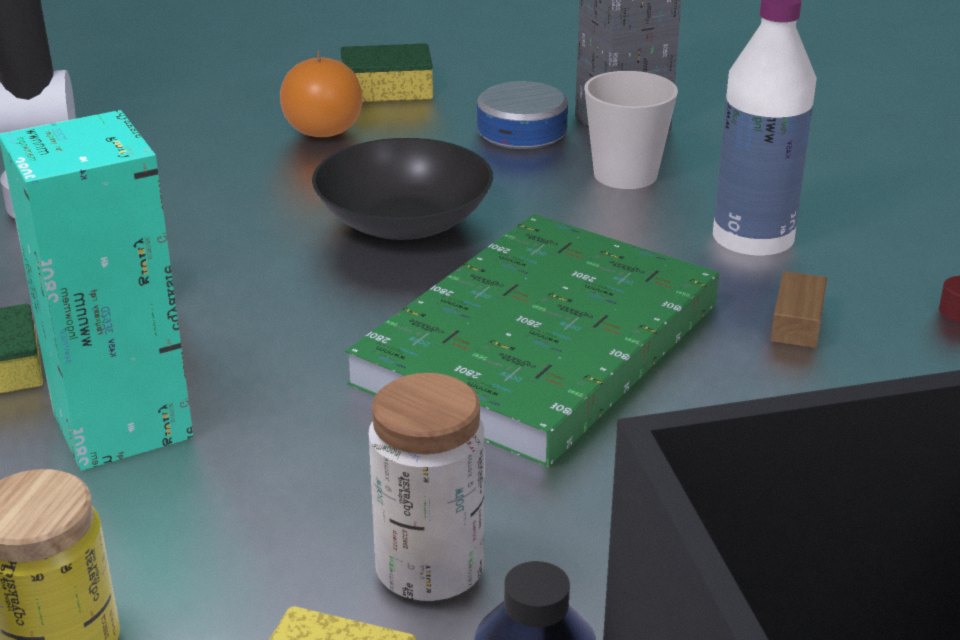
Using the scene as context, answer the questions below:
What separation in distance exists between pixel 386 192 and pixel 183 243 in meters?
0.181

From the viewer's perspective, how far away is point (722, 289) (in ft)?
3.618

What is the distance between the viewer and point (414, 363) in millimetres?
966

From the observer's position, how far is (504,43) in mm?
1537

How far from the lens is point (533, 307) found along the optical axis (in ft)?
3.369

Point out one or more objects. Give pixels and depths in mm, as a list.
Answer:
- block (799, 309): 1031 mm
- box (100, 284): 853 mm

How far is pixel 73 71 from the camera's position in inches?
57.86

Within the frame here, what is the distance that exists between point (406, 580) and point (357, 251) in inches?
16.20

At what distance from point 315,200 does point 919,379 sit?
2.328ft

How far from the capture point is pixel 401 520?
77.6 cm

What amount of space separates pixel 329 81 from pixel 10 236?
31.4 cm

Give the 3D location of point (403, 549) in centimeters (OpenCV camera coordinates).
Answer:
(-4.2, 12.7, 78.7)

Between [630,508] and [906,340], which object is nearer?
[630,508]

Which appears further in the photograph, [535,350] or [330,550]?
[535,350]

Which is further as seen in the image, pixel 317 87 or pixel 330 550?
pixel 317 87

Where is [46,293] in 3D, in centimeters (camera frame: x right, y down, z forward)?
(-25.6, -1.6, 84.1)

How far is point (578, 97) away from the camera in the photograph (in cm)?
135.8

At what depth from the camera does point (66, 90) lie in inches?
45.47
